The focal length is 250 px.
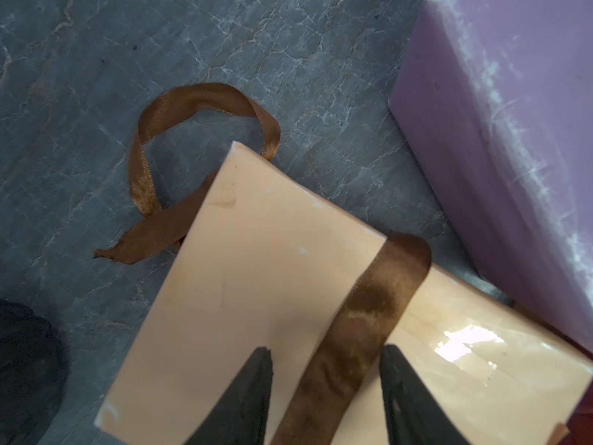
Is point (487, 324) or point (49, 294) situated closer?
point (487, 324)

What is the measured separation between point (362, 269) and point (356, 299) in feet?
0.036

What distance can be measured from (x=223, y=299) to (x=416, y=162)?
13.4 centimetres

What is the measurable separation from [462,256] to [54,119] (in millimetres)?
284

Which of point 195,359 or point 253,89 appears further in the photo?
point 253,89

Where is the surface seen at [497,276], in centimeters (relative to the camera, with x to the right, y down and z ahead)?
(10.7, 2.7, 12.3)

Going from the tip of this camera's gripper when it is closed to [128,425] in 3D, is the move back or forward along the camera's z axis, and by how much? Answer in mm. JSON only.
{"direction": "forward", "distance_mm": 18}

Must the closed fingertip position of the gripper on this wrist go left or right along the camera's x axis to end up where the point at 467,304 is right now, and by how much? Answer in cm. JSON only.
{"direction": "right", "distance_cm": 5.7}

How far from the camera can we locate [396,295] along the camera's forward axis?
92mm

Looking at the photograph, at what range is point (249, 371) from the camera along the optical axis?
80mm

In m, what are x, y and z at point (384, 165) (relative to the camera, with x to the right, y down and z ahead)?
(0.058, -0.035, 0.157)

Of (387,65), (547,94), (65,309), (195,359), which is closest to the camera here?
(547,94)

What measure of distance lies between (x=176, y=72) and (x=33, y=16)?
0.337 ft

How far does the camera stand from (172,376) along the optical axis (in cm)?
11.0

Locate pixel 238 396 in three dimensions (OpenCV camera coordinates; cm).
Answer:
(-1.5, 4.4, 7.0)

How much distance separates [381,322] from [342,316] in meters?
0.015

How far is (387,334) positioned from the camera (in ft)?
0.307

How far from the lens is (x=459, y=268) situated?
0.152 metres

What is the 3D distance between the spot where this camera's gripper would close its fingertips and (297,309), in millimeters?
20

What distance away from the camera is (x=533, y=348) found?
8.9 centimetres

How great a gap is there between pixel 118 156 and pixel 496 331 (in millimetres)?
230

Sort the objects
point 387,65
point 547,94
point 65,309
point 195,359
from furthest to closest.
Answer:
1. point 65,309
2. point 387,65
3. point 195,359
4. point 547,94

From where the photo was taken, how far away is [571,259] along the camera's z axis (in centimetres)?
7.4

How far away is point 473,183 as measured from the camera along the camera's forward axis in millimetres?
102

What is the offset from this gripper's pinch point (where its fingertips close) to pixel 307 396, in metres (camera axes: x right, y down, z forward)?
(-0.005, 0.015, 0.004)

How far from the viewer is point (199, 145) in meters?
0.172

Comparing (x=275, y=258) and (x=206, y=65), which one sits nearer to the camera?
(x=275, y=258)
